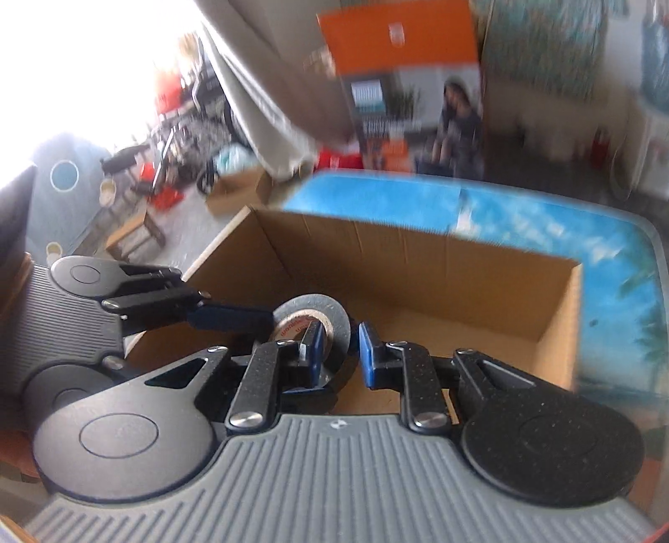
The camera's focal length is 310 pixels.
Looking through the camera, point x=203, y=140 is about 166.6 cm away.
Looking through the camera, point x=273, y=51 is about 105.6 cm away.
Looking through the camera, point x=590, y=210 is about 34.5 cm away.
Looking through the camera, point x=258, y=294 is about 35.6 cm away.
